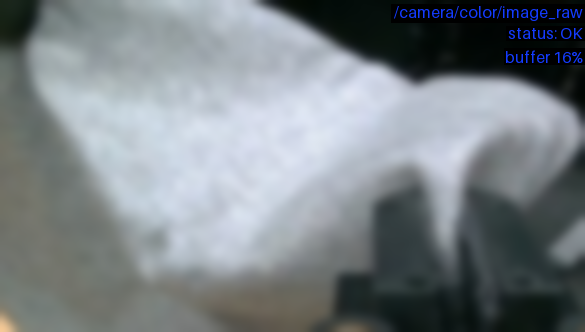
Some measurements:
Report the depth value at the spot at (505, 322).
Roughly 7.5cm.

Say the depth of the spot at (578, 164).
Roughly 165.8cm.

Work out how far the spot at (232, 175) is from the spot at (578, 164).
Roughly 169.3cm.

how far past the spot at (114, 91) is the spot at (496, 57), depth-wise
Roughly 177.8cm.

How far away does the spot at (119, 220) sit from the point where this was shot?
Roughly 18.6cm.

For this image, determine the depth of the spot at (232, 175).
Roughly 18.6cm.

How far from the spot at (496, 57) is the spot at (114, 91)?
Roughly 195.4cm.

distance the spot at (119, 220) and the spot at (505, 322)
Roughly 13.5cm.

